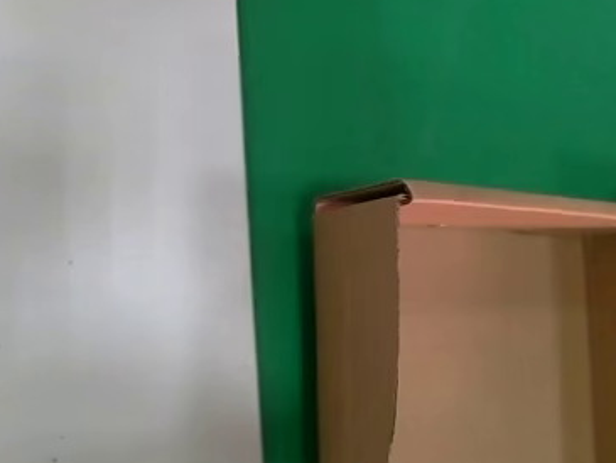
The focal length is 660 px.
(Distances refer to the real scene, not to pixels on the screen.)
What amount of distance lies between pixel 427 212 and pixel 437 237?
5.0 cm

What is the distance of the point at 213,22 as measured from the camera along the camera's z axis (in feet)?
0.808

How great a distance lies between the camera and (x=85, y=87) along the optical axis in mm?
221

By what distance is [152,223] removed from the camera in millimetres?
227

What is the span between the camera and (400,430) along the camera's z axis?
0.888 ft

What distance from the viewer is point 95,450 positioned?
0.210 m

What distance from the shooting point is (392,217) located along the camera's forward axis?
0.202m

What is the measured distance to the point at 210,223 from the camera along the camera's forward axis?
0.237 meters

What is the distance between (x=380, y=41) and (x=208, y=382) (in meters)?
0.161

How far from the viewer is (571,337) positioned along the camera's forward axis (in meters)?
0.327

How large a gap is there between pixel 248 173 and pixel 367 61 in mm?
78

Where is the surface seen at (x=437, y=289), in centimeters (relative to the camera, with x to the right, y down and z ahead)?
(5.7, 2.6, 28.7)

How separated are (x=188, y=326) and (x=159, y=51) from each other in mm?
96

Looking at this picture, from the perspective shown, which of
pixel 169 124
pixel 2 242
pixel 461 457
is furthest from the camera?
pixel 461 457

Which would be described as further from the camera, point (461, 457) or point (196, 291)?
point (461, 457)

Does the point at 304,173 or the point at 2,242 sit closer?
the point at 2,242

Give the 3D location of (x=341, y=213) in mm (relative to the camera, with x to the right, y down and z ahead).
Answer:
(12, -6, 231)

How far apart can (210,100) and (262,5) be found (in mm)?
47

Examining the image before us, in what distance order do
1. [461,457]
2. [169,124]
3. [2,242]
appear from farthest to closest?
[461,457] → [169,124] → [2,242]

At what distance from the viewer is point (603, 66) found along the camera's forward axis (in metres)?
0.364

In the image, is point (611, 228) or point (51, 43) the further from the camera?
point (611, 228)

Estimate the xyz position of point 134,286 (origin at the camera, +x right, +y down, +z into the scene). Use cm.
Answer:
(-5.7, 1.8, 22.2)
